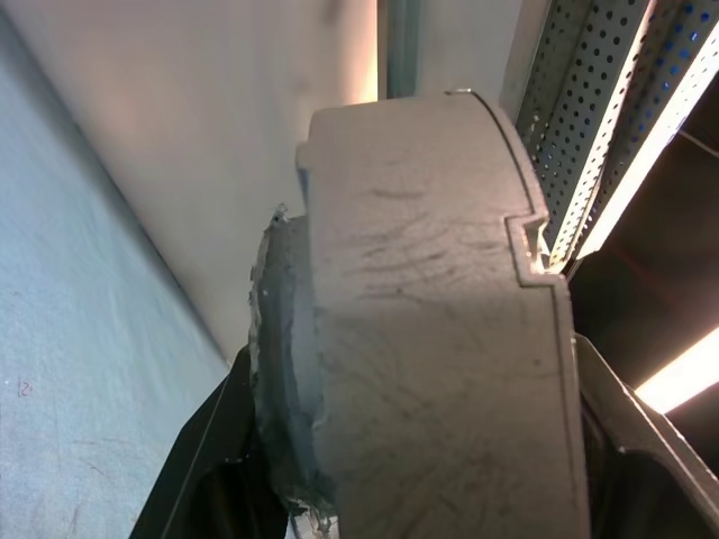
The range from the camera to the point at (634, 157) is 30.7 inches.
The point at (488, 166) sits 2.8 inches from the camera.
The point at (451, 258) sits 2.5 inches from the camera.
